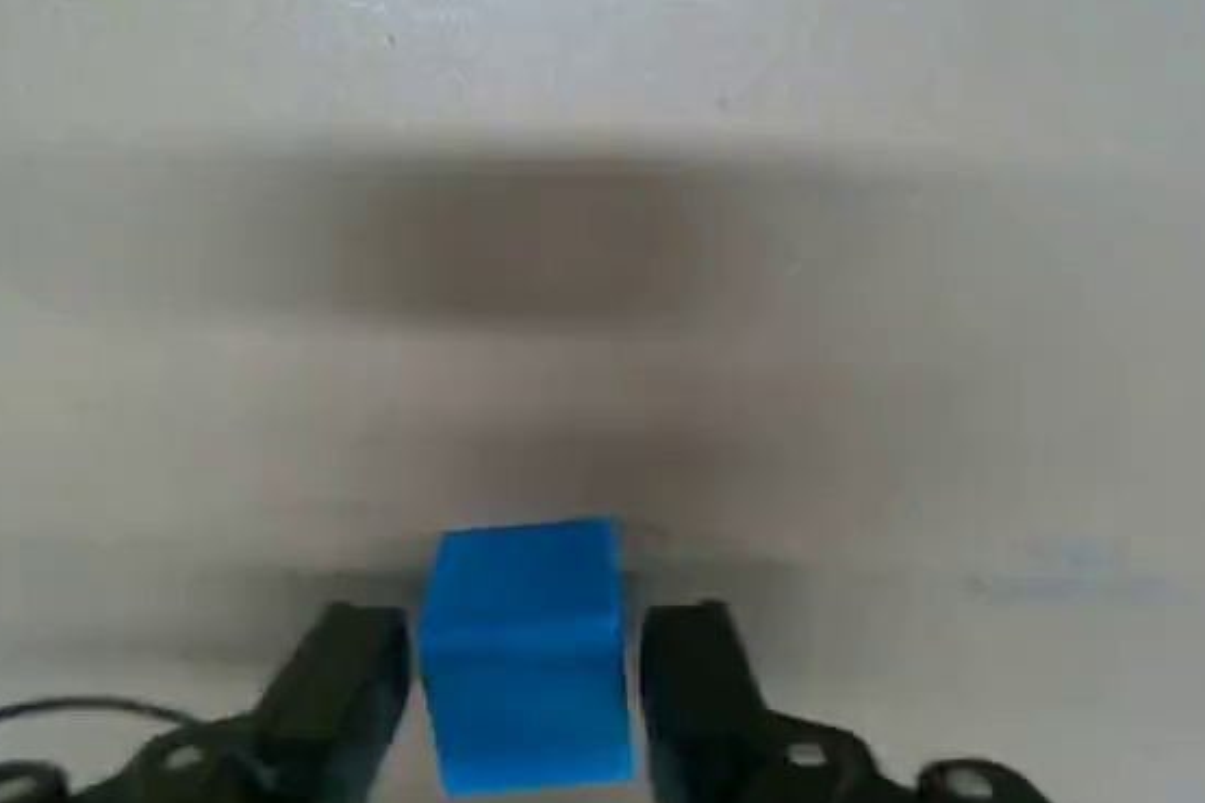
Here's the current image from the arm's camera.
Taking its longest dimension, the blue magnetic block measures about 4.6 centimeters.
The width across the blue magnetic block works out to 3.3 centimeters.
